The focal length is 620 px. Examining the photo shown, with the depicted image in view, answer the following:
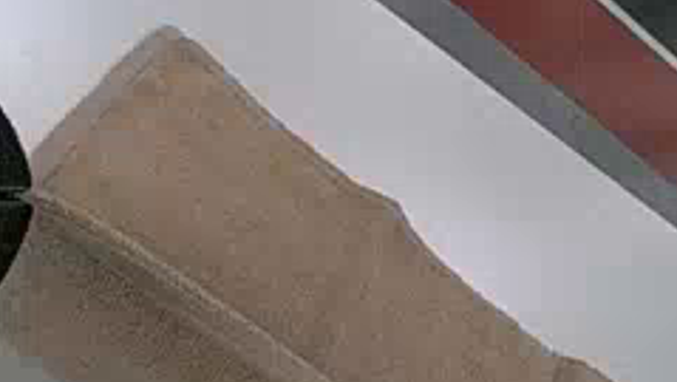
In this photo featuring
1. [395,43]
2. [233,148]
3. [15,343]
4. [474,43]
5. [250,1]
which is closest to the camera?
[15,343]

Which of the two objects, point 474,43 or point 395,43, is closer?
point 395,43

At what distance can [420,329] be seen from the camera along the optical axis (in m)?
0.406

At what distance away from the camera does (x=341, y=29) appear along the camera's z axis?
490 mm

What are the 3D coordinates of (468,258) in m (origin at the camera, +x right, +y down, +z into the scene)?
(0.093, 0.050, 0.472)

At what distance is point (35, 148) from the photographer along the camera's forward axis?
299 millimetres

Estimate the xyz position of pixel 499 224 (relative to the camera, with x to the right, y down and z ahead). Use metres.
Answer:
(0.124, 0.027, 0.511)

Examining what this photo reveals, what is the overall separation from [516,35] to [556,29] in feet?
1.056

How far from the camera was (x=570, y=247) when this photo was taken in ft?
1.829

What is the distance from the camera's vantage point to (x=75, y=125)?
12.39 inches

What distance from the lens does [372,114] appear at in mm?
472

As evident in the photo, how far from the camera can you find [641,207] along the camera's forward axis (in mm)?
659

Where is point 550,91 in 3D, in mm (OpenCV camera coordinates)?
(765, -365, 2416)

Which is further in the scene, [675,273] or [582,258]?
[675,273]

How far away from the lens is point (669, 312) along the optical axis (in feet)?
2.005

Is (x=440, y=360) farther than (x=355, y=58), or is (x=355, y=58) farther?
(x=355, y=58)

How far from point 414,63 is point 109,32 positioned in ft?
0.875

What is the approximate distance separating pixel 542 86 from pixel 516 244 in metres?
2.014

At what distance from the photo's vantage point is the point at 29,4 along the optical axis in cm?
33.0

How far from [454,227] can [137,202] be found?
25.1 cm

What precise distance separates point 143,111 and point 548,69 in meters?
2.350

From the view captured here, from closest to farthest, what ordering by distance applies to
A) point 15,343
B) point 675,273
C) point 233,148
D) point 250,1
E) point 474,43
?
point 15,343 < point 233,148 < point 250,1 < point 675,273 < point 474,43
